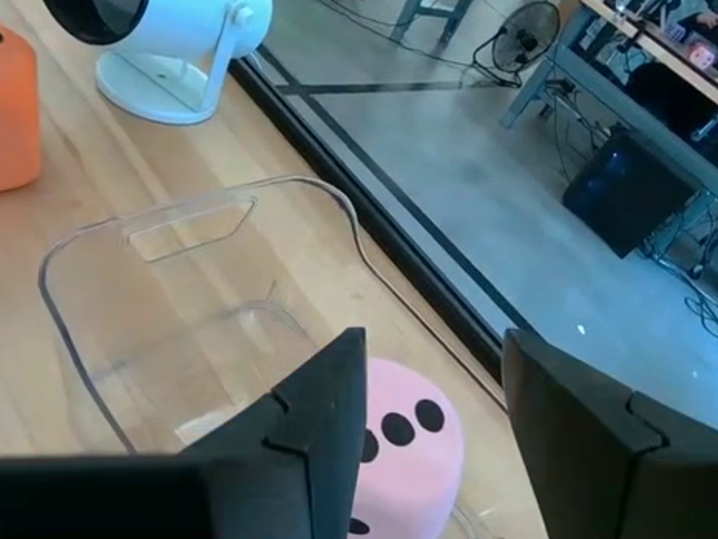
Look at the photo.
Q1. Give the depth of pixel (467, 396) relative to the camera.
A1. 15.0 inches

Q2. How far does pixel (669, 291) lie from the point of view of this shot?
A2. 100.6 inches

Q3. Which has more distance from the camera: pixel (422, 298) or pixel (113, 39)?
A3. pixel (422, 298)

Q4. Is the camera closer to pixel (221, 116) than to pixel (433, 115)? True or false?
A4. true

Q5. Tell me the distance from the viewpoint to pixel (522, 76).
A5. 142.8 inches

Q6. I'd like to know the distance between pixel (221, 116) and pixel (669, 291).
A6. 108.0 inches

